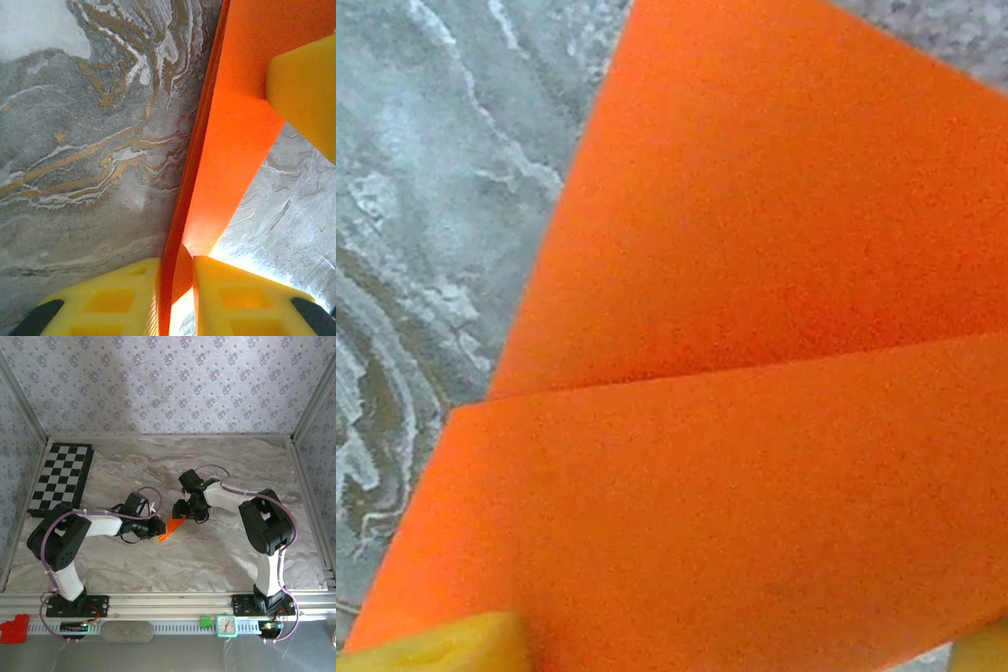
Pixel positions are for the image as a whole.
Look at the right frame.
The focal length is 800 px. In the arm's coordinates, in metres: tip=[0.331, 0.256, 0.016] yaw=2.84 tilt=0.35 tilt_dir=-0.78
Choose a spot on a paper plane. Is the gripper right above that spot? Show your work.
Paper plane: pixel (873, 467)
Spot straight below the gripper: (761, 646)
Error right in the image ≈ 0.014 m
Error up in the image ≈ 0.026 m
Image right, in the arm's axes = (cos(yaw), sin(yaw)) = (cos(2.84), sin(2.84)) = (-0.955, 0.297)
Image up, in the arm's axes = (-sin(yaw), cos(yaw)) = (-0.297, -0.955)
Move = error right · image right + error up · image up = 0.014 · (-0.955, 0.297) + 0.026 · (-0.297, -0.955) = (-0.021, -0.021) m
Target = tip + move = (0.331, 0.256) + (-0.021, -0.021) = (0.310, 0.235) m
Distance to move = √((-0.021)² + (-0.021)²) = 0.030 m
Lined up (within 0.02 m)? 0.030 ≥ 0.02, so no
